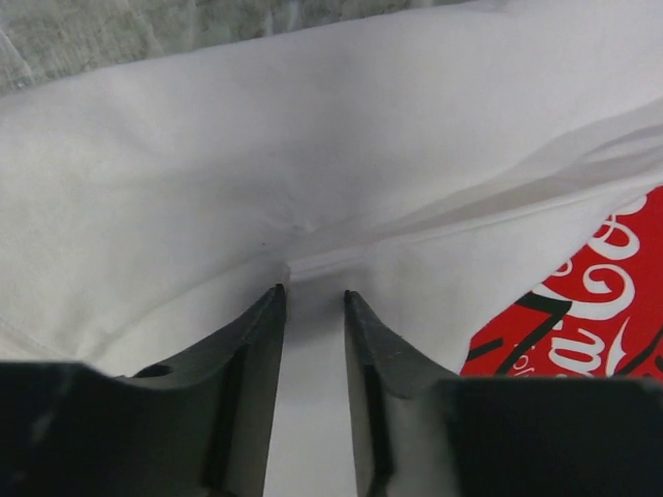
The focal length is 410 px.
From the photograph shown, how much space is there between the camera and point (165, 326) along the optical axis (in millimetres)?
139

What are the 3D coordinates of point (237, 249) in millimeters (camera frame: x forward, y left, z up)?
(136, 31, 1)

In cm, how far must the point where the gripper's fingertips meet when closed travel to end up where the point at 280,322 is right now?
2.1

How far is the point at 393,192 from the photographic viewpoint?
14.5 centimetres

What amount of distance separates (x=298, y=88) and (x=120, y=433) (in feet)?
0.356

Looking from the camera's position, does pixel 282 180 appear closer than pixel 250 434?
No

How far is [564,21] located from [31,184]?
17.9cm

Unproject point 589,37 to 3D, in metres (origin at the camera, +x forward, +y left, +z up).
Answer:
(0.146, -0.095, 0.078)

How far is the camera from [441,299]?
0.164m

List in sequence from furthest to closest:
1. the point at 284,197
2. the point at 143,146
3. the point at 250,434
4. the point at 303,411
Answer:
the point at 303,411, the point at 284,197, the point at 143,146, the point at 250,434

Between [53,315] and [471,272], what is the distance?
0.487 feet

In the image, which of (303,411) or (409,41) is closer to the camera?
(409,41)

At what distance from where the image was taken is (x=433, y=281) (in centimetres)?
15.9

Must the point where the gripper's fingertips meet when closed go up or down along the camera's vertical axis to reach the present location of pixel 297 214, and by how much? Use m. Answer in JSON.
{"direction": "up", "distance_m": 0.030}

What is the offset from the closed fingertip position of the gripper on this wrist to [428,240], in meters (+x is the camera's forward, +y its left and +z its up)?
(0.002, -0.043, 0.022)

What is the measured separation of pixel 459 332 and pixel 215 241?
109 mm

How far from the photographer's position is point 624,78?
15.8cm

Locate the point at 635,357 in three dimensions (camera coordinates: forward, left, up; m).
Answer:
(0.232, -0.177, -0.062)

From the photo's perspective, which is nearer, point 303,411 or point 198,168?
point 198,168

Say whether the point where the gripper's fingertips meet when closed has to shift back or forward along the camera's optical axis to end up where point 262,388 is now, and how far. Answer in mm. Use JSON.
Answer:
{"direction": "back", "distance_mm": 48}

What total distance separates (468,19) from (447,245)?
0.077 meters

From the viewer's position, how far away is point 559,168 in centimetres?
16.2

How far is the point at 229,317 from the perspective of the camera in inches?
5.67

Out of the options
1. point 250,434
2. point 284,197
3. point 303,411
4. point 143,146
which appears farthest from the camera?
point 303,411

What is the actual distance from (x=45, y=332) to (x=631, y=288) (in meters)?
0.261

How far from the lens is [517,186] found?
0.521 feet

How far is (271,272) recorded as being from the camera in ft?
0.469
